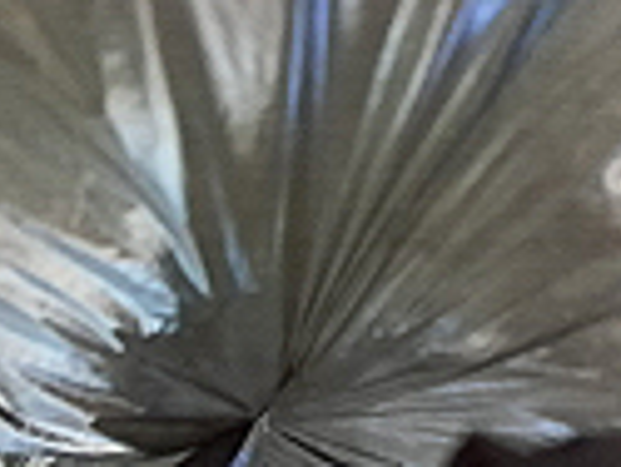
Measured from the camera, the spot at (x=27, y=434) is 157 mm away.
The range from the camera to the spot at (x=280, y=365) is 142 mm.
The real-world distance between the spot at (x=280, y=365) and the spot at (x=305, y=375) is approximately 9 mm.
